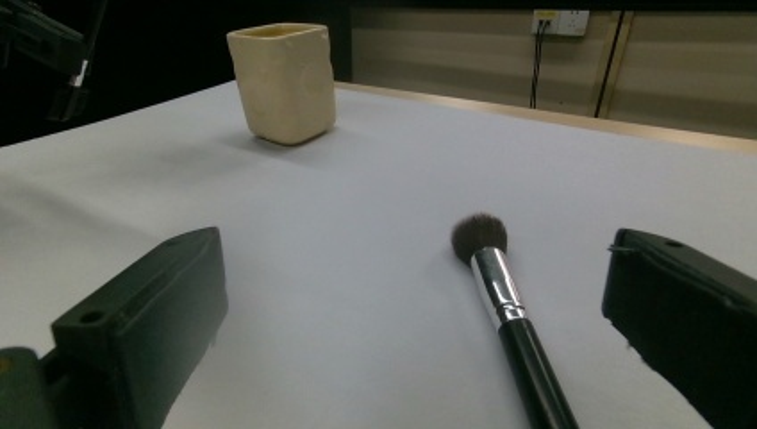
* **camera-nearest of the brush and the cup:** The brush
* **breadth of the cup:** 96 millimeters
